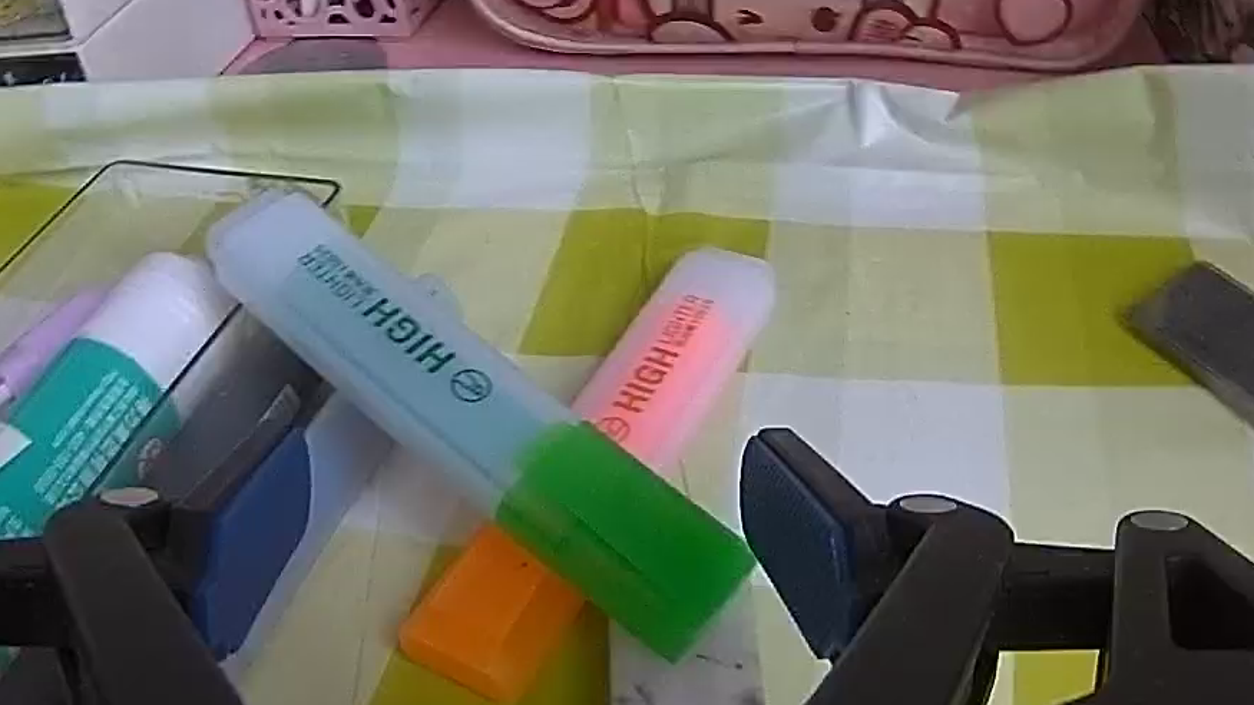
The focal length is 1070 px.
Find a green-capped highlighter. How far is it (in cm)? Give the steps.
Location: (472, 423)
Opposite edges: (434, 462), (514, 363)
Size in pixels = sqrt((514 - 434)^2 + (462 - 363)^2) = 127 px
Real size: about 2.2 cm
Depth = focal length * real size / size in pixels = 1070 * 2.2 / 127 = 18.5 cm
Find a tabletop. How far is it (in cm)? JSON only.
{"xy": [1016, 351], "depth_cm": 22.0}
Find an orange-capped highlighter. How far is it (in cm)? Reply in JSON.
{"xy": [499, 614], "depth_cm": 17.3}
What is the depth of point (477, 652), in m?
0.168
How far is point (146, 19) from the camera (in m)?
0.352
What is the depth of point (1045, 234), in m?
0.249
